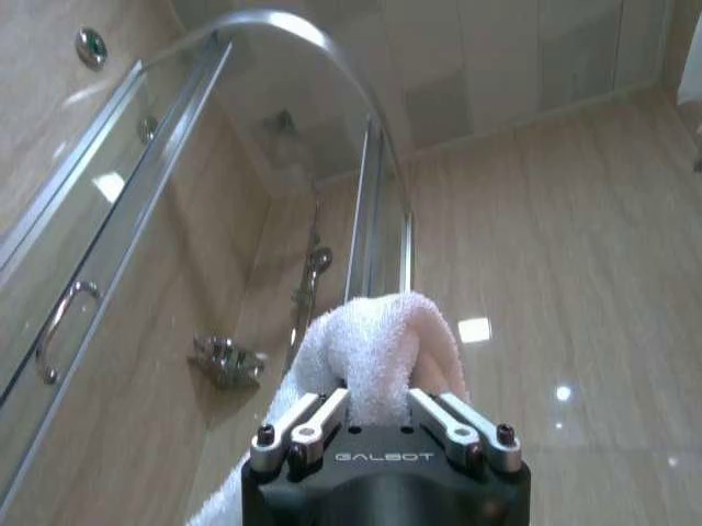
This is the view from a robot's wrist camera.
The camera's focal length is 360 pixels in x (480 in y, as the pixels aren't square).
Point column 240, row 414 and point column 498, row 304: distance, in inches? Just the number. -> 43.8
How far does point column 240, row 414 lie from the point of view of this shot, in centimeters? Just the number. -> 153.1
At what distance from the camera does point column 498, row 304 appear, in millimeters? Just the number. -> 1376
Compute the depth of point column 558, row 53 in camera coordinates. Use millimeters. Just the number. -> 1585
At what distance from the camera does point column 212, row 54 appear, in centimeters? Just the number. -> 129.0
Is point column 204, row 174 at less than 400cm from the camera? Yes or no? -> Yes
